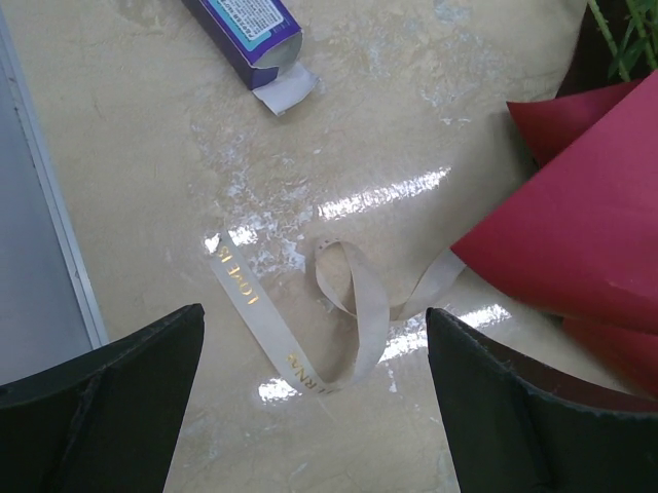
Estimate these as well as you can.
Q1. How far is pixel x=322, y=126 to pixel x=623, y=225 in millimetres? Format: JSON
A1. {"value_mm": 221}

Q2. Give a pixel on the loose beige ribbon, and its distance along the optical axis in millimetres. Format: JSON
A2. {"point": [367, 309], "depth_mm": 301}

